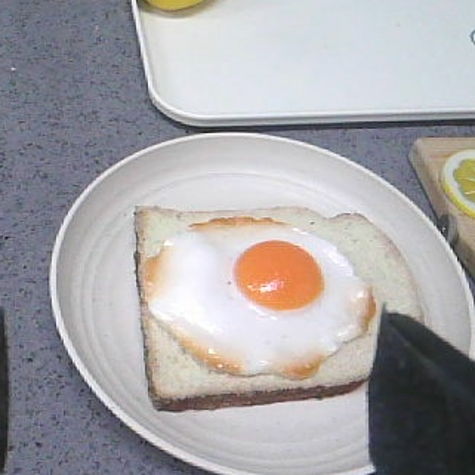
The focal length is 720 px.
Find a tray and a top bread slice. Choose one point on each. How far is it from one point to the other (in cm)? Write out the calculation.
Tray: at (360, 19), depth ≈ 55.5 cm
Top bread slice: at (182, 383), depth ≈ 30.7 cm
Offset across the image ≈ 25.2 cm
Depth offset = 55.5 - 30.7 = 24.8 cm
Distance = sqrt(offset across the image^2 + depth offset^2) = sqrt(25.2^2 + 24.8^2) = 35.4 cm
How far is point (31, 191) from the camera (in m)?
0.40
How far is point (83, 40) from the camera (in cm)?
50.0
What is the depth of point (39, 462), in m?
0.29
